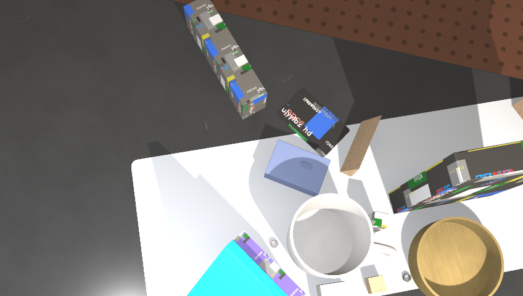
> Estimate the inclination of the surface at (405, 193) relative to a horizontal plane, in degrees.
90°
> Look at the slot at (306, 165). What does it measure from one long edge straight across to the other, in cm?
0.8 centimetres
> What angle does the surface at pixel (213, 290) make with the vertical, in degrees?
27°
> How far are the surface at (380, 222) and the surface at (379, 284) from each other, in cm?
8.0 centimetres
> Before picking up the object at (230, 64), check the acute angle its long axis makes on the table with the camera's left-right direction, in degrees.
60°
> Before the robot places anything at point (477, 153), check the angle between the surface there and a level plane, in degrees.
0°
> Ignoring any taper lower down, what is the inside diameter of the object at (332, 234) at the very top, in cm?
8.7 centimetres
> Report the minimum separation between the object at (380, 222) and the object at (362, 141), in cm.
5.4 centimetres
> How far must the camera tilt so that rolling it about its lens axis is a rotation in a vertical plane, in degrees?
75°
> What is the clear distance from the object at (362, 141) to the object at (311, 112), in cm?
1.0 centimetres
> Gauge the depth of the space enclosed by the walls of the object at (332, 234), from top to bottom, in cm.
8.3 centimetres
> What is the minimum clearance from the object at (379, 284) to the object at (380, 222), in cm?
5.3 centimetres
